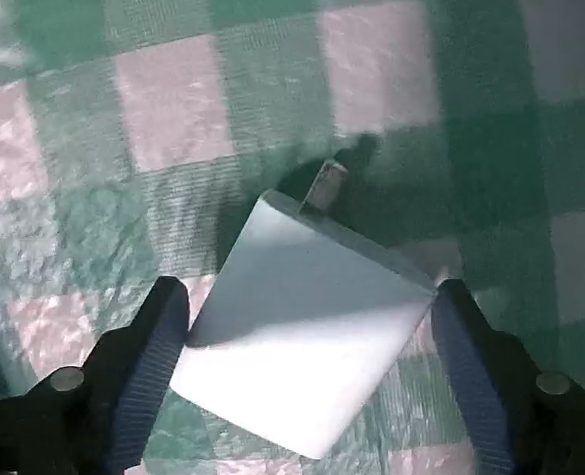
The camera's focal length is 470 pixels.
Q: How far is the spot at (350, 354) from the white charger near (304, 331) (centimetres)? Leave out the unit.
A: 1.2
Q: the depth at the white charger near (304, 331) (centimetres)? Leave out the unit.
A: 11.1
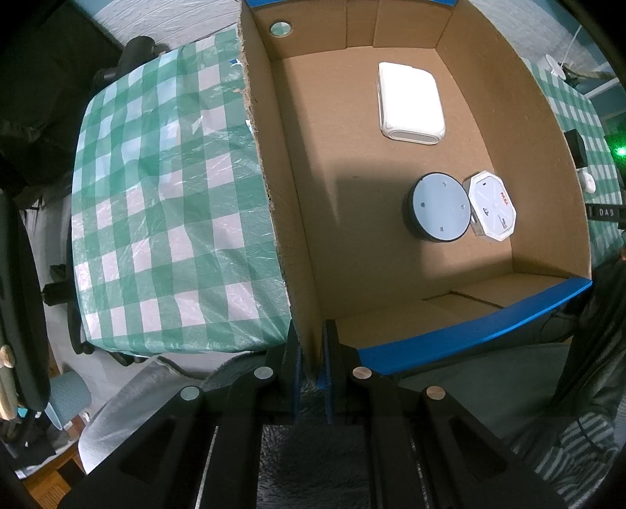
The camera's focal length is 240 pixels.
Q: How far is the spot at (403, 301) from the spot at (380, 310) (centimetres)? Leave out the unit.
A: 2.3
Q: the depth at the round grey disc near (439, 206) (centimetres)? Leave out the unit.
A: 17.2
